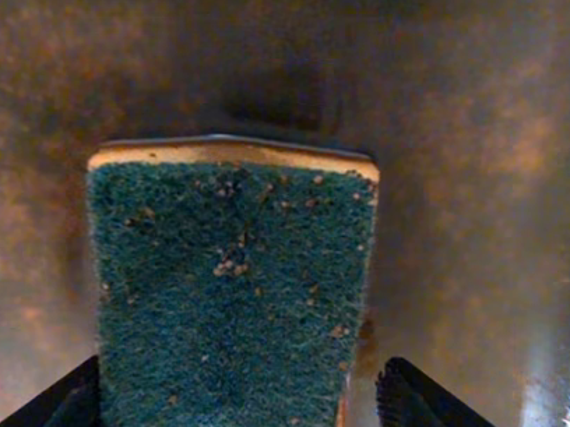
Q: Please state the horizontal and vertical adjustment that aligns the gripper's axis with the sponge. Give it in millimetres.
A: left: 2 mm / up: 29 mm
